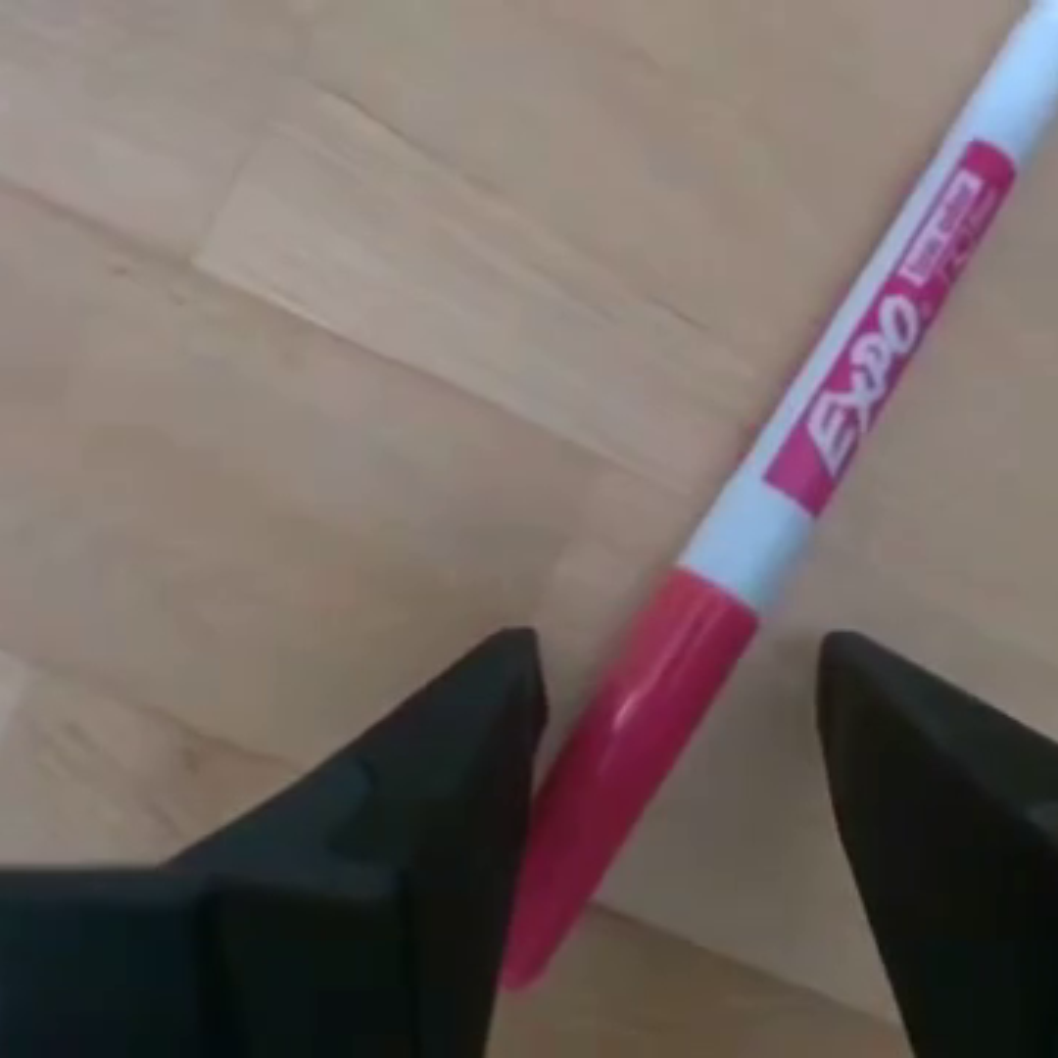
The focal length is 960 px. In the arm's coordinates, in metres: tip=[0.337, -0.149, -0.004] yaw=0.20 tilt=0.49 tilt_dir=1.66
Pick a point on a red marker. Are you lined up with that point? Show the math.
Red marker: at (815, 468)
Where the gripper would land: (684, 683)
Offset right in the image ≈ 0.014 m
Offset up in the image ≈ 0.025 m
Image right, in the arm's axes = (cos(yaw), sin(yaw)) = (cos(0.20), sin(0.20)) = (0.980, 0.199)
Image up, in the arm's axes = (-sin(yaw), cos(yaw)) = (-0.199, 0.980)
Move = offset right * image right + offset up * image up = 0.014 * (0.980, 0.199) + 0.025 * (-0.199, 0.980) = (0.009, 0.027) m
Target = tip + move = (0.337, -0.149) + (0.009, 0.027) = (0.346, -0.122) m
Distance to move = sqrt(0.009^2 + 0.027^2) = 0.028 m
Lined up (within 0.02 m)? 0.028 >= 0.02, so no
